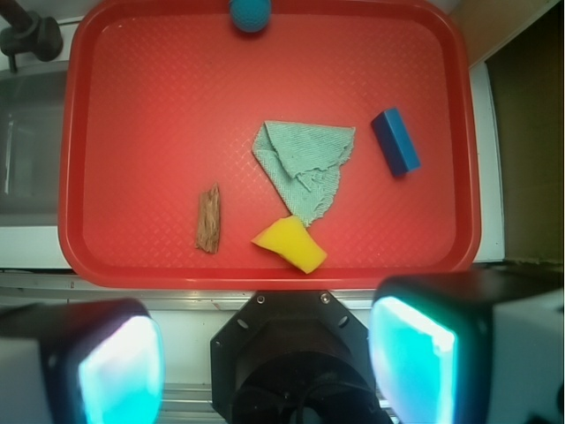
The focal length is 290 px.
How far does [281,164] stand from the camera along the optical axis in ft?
0.907

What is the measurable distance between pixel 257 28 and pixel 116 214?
231mm

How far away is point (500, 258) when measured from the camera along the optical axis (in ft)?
0.990

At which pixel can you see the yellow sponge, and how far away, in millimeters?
[291,245], 253 millimeters

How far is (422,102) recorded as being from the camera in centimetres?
29.2

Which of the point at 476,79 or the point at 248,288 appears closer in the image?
the point at 248,288

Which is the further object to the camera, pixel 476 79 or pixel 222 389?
pixel 476 79

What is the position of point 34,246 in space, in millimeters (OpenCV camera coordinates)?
(-239, 30, 282)

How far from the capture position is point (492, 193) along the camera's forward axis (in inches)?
12.03

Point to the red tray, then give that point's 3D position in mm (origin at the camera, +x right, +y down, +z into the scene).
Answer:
(159, 106), at (-109, -110, 287)

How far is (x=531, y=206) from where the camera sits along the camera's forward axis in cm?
27.5

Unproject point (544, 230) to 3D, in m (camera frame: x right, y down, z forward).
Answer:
(0.274, 0.015, 0.263)

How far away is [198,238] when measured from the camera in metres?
0.274

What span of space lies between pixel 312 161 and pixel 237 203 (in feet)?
0.272

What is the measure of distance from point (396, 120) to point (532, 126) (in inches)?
5.89

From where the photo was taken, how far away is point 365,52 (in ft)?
0.966

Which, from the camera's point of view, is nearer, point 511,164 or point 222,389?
point 222,389

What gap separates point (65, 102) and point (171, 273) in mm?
197

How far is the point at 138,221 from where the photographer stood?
11.06 inches

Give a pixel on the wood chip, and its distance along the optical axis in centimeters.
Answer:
(209, 220), 27.0 centimeters
